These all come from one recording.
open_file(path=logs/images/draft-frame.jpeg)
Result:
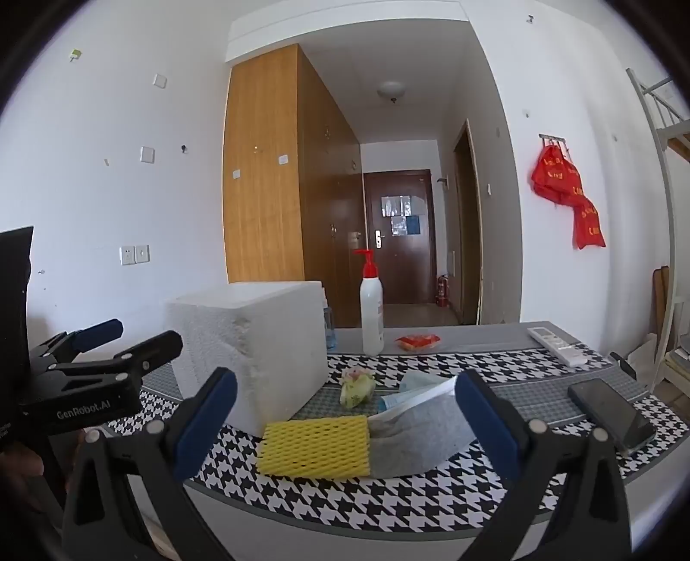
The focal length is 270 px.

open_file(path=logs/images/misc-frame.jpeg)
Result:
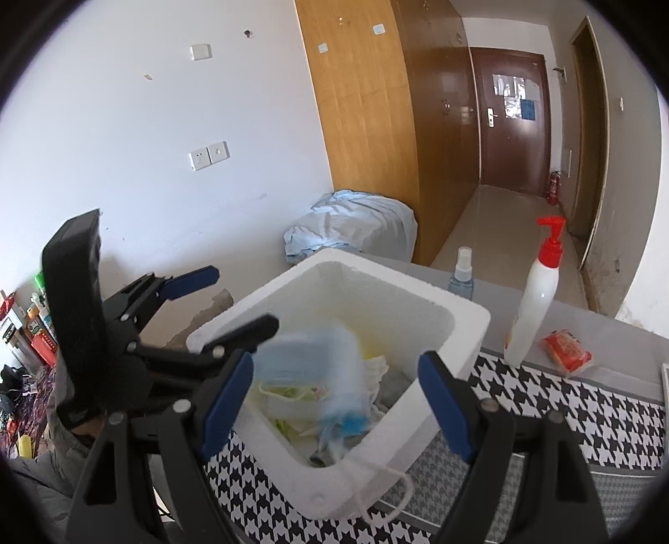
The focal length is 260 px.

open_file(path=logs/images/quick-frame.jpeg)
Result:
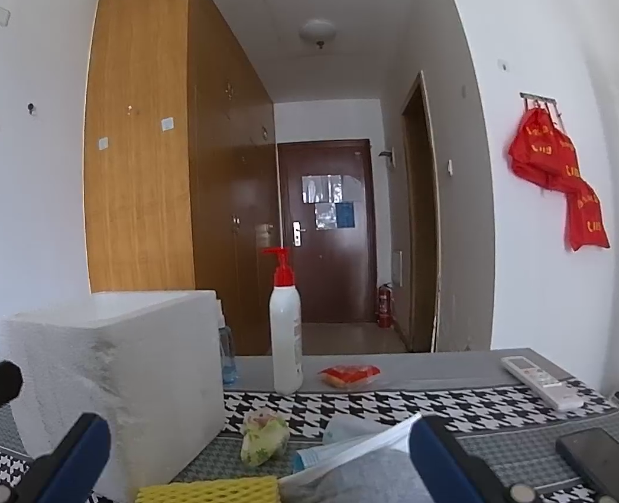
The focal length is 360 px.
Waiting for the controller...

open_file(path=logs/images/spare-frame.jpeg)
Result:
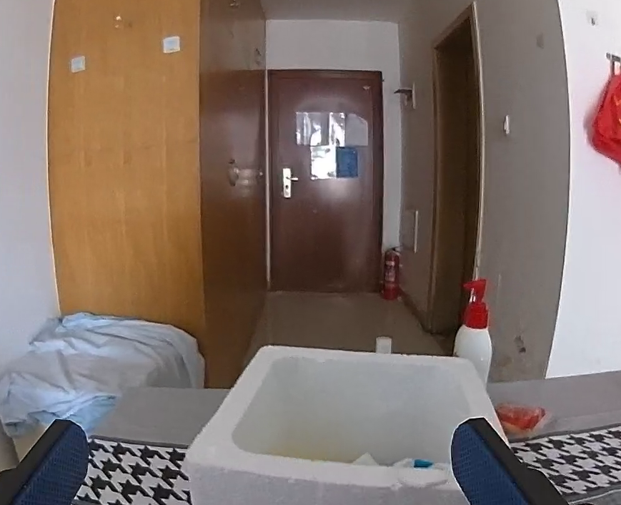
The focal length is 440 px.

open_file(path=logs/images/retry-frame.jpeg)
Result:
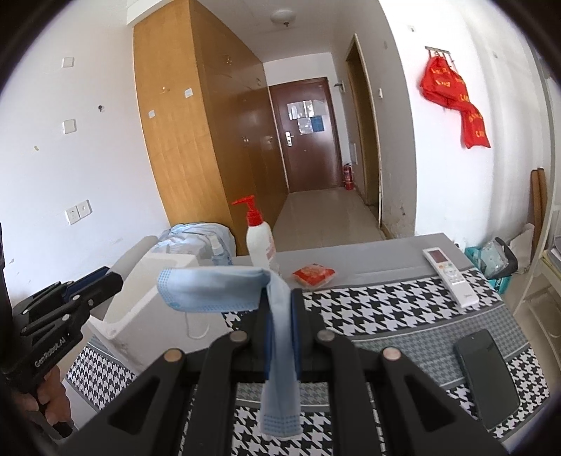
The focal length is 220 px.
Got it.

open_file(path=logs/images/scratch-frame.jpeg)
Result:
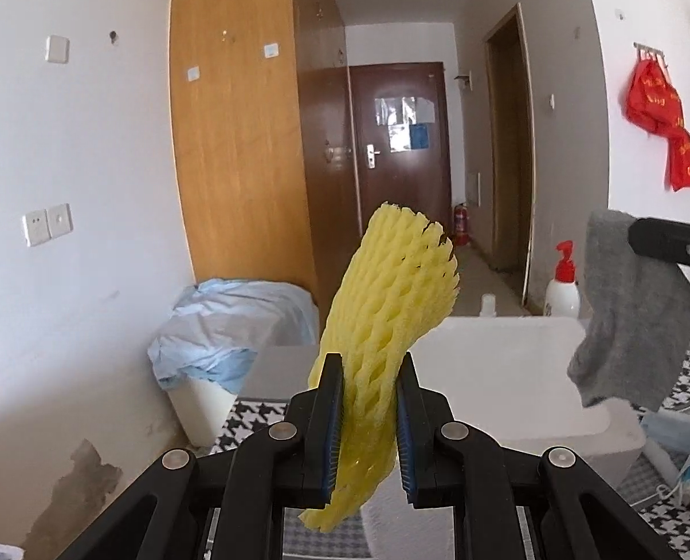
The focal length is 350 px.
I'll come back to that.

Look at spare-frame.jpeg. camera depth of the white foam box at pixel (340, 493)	19 centimeters
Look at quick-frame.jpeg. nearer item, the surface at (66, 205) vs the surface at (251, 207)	the surface at (66, 205)
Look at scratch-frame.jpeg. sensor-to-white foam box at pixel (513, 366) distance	30 centimeters
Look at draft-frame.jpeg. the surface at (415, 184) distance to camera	363 centimeters
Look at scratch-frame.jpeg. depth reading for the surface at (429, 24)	307 centimeters
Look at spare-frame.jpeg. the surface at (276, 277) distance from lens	403 centimeters
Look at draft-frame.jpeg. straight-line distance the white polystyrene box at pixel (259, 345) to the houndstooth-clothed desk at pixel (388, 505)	20 centimeters
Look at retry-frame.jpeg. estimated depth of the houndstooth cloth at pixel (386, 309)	33 centimeters
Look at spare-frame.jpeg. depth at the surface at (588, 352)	143 centimeters
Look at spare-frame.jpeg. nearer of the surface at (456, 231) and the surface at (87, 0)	the surface at (87, 0)
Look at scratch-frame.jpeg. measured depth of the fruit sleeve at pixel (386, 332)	11 centimeters
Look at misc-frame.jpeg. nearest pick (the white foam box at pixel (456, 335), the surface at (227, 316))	the white foam box at pixel (456, 335)
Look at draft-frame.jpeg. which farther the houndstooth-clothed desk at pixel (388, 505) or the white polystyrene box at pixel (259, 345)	the white polystyrene box
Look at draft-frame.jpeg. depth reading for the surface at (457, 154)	241 centimeters
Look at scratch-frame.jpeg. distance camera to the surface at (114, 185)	100 centimeters
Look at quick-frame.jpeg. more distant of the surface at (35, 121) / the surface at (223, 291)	the surface at (223, 291)
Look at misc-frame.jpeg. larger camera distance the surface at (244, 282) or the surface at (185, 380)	the surface at (244, 282)
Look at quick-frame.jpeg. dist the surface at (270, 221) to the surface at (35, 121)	241 centimeters
